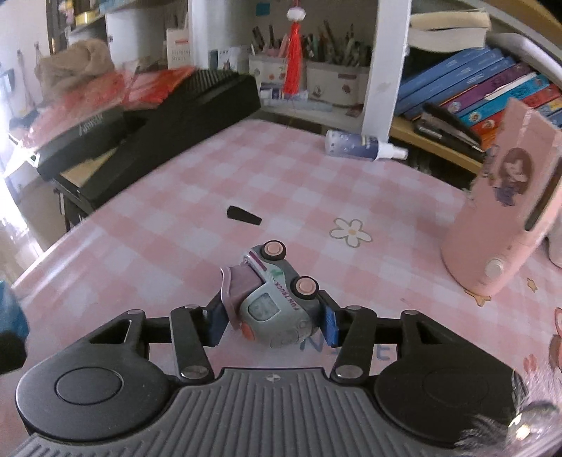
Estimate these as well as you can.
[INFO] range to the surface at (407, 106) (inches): 13.7
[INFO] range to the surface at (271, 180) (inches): 11.3
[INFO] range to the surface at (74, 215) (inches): 32.7
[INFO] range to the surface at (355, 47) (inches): 17.3
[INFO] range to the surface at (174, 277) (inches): 7.5
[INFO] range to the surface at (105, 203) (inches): 10.2
